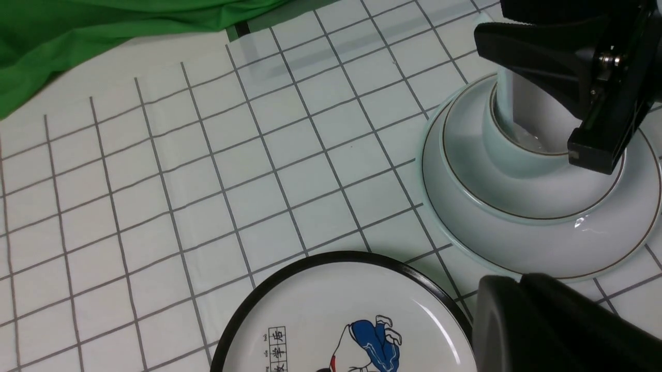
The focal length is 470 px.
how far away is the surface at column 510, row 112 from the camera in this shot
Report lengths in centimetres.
31.4 centimetres, roughly.
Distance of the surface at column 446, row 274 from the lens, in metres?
About 0.359 metres from the camera.
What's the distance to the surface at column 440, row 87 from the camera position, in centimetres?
The depth is 42.6 centimetres.
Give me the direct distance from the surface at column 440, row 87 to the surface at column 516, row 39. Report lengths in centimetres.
Roughly 18.6 centimetres in a straight line.
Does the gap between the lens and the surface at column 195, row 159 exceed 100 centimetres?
no
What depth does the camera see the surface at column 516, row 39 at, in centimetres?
24.0 centimetres or so.
